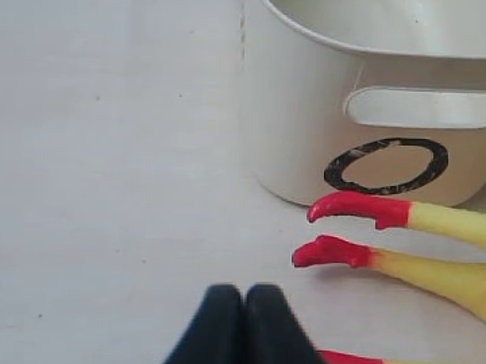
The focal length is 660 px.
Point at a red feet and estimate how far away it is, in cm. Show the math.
Position in the image: (389, 212)
Edge pixels: (312, 204), (408, 214)
Size in pixels = sqrt((408 - 312)^2 + (214 - 204)^2) = 97 px
Real size ≈ 4.5 cm
Distance = focal length * real size / size in pixels = 660 * 4.5 / 97 = 30.6 cm
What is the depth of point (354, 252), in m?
0.36
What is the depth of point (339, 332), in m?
0.36
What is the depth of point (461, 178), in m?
0.38
